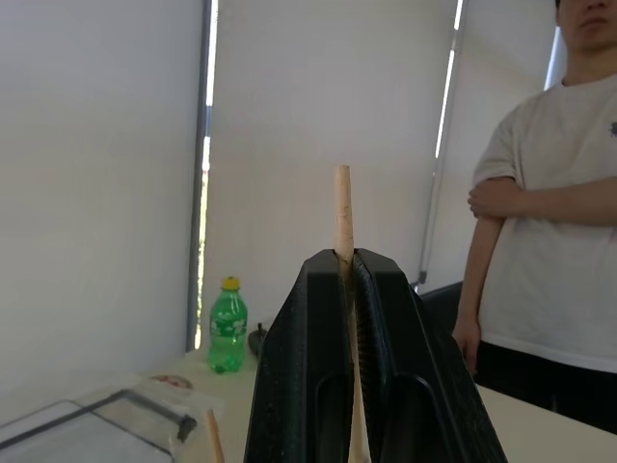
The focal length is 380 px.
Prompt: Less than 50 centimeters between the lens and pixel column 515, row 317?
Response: nope

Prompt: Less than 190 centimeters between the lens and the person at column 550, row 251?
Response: yep

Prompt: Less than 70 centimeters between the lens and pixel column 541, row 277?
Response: nope

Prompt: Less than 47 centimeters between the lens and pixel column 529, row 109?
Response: nope

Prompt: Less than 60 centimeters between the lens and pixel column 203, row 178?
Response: nope

